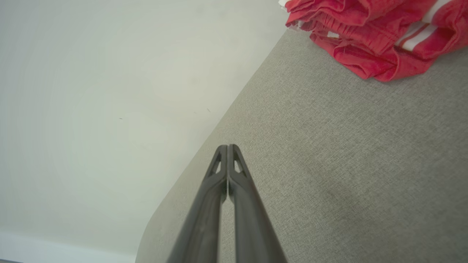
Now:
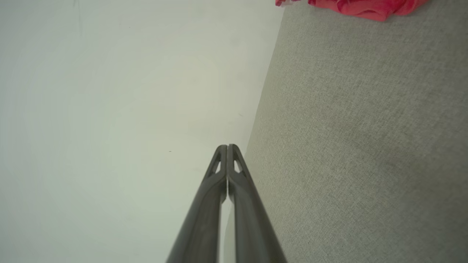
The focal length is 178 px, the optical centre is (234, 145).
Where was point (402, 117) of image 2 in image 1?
[351, 159]
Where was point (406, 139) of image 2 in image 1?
[349, 177]
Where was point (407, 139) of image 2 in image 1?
[350, 177]
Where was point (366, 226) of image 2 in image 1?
[294, 240]
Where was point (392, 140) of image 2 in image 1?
[338, 174]
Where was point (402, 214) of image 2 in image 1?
[327, 237]
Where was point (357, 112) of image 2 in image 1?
[318, 143]
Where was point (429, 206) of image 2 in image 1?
[350, 235]
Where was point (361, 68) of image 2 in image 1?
[333, 109]
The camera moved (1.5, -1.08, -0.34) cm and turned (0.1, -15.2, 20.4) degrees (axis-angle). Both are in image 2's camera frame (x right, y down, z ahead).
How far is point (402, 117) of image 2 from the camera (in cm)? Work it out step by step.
In image 1: (351, 159)
Lens distortion: too large to triangulate
Estimated depth ≈ 13.0 cm
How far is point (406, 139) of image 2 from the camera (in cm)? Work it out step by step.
In image 1: (349, 177)
Lens distortion: too large to triangulate
Estimated depth ≈ 12.6 cm
